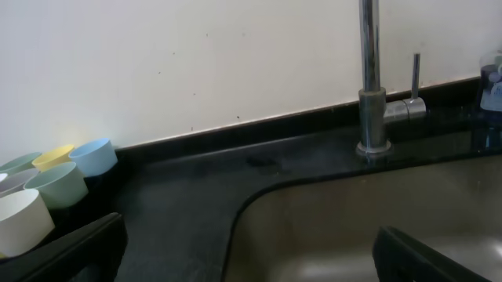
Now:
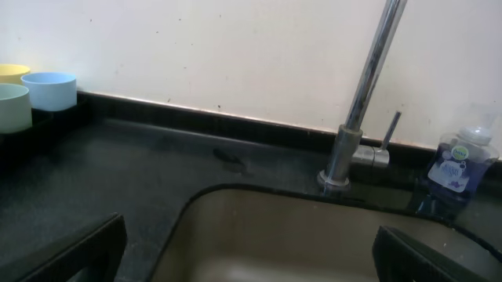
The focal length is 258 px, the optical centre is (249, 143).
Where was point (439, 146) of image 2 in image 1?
[482, 71]
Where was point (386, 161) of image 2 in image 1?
[423, 109]
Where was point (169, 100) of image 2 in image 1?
[192, 129]
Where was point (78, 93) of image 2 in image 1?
[116, 151]
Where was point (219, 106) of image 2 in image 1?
[238, 117]
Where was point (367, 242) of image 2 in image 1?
[434, 199]
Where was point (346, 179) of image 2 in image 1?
[387, 143]
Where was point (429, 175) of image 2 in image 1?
[482, 106]
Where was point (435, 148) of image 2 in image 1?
[478, 74]
